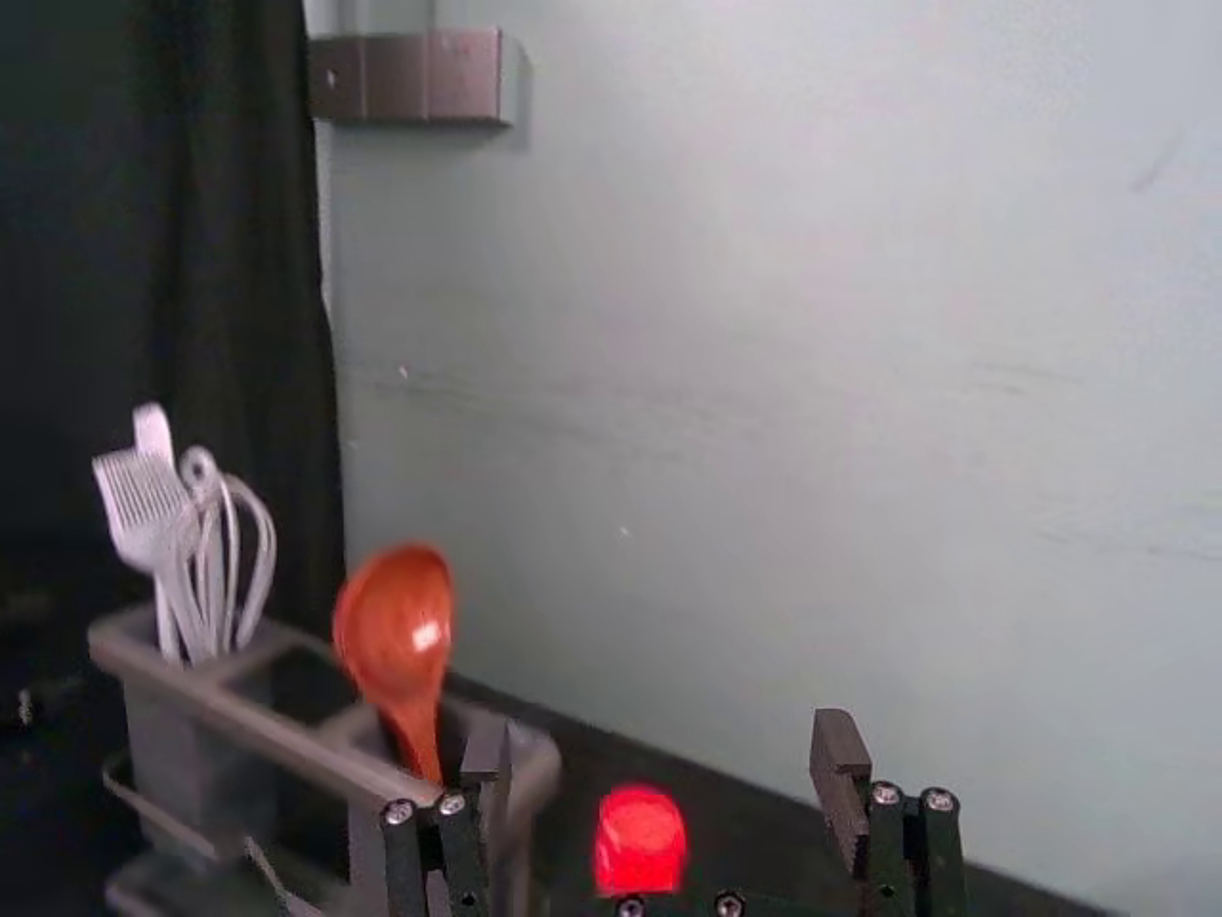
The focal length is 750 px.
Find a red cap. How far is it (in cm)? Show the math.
Pixel: (640, 841)
Edge pixels: (596, 841), (686, 841)
Span in the image = 686 - 596 = 90 px
Physical span: about 3.1 cm
Distance = focal length * physical span / span in the image = 750 * 3.1 / 90 = 25.8 cm
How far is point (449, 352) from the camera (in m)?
0.93
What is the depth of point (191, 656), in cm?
35.7
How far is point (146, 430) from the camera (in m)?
0.37
